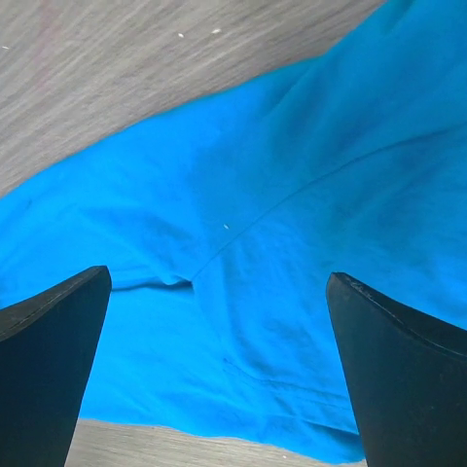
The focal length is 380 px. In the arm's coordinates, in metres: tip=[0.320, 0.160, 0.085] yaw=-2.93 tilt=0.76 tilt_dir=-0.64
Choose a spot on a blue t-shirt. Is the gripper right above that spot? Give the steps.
Blue t-shirt: pixel (372, 161)
Spot straight below the gripper: (283, 234)
Offset right in the image: about 0.040 m
Offset up in the image: about 0.042 m
Image right, in the arm's axes = (cos(yaw), sin(yaw)) = (cos(-2.93), sin(-2.93)) = (-0.978, -0.210)
Image up, in the arm's axes = (-sin(yaw), cos(yaw)) = (0.210, -0.978)
Move = offset right * image right + offset up * image up = 0.040 * (-0.978, -0.210) + 0.042 * (0.210, -0.978) = (-0.030, -0.049) m
Goal = tip + move = (0.320, 0.160) + (-0.030, -0.049) = (0.290, 0.111) m
Length of the move = sqrt((-0.030)^2 + (-0.049)^2) = 0.057 m
Lined up (within 0.02 m)? 0.057 >= 0.02, so no
